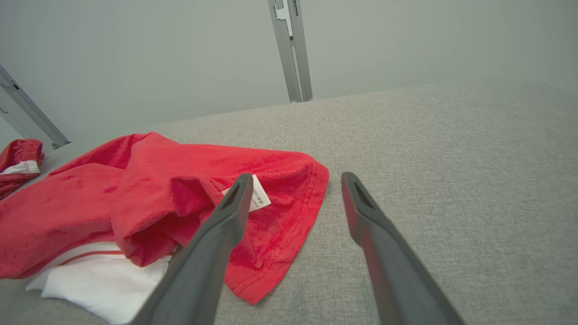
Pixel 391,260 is 0.100m above the table.
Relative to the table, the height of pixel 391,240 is 0.099m.
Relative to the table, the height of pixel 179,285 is 0.114m.
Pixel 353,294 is 0.000m above the table.
